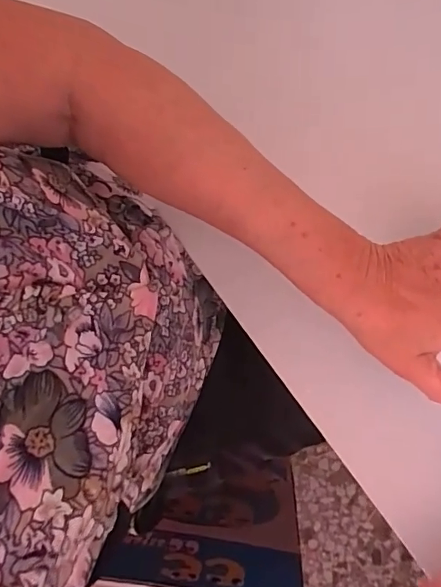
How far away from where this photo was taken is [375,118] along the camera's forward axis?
62.4 cm

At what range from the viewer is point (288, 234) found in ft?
0.869

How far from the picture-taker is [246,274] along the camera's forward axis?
393mm

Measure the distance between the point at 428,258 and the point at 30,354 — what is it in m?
0.237

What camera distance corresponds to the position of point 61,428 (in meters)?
0.257

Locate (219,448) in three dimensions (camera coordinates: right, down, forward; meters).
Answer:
(0.003, 0.142, 0.468)

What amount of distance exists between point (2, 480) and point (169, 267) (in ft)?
0.587

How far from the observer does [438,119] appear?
0.597 metres

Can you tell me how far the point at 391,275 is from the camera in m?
0.274

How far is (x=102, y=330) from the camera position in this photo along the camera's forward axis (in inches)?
11.42

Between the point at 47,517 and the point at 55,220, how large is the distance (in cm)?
14.2

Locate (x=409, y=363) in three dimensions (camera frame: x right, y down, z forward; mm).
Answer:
(121, 43, 284)

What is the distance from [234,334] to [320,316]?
10.4 cm

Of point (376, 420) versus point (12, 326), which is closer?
point (12, 326)

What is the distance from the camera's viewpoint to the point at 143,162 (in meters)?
0.262

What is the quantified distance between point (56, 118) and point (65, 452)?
179 mm

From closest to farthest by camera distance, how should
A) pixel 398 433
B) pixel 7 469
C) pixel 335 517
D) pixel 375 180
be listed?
pixel 7 469 < pixel 398 433 < pixel 375 180 < pixel 335 517

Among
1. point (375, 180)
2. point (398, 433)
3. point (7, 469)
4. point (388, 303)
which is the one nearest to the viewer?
point (7, 469)

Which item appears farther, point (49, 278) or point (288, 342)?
point (288, 342)

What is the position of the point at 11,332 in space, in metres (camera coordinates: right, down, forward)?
(-0.100, 0.015, 0.243)

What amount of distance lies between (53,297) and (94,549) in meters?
0.148

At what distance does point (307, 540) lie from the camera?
1000 millimetres
